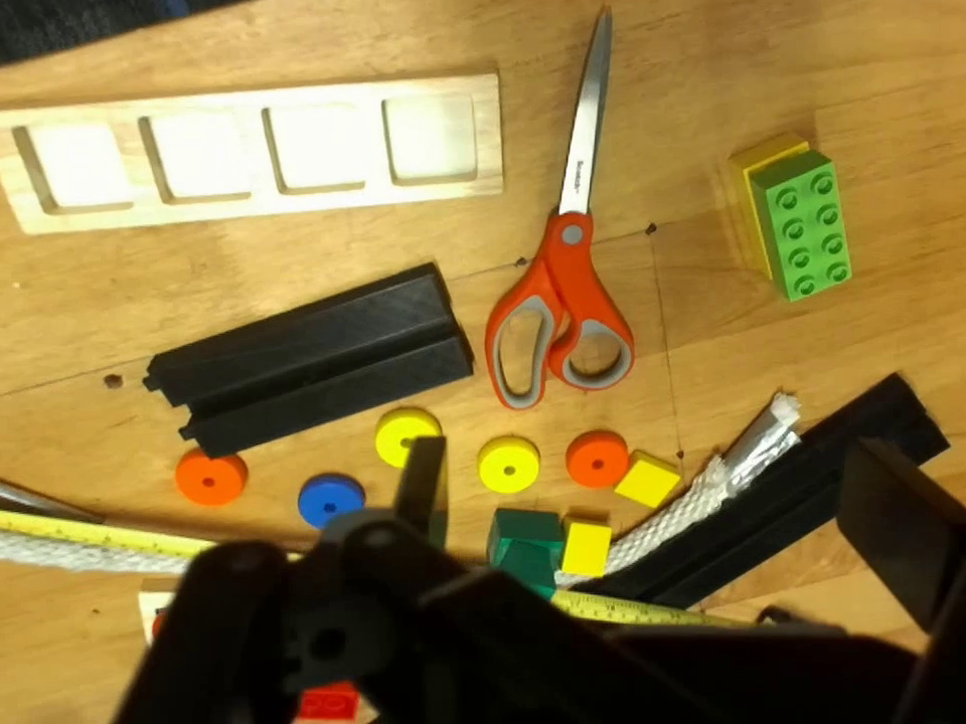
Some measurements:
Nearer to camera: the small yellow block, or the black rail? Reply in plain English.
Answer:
The black rail is nearer the lens.
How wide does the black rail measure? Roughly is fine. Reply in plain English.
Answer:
Around 64 mm, I'd say.
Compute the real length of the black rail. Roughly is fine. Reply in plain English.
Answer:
I'd guess 151 mm.
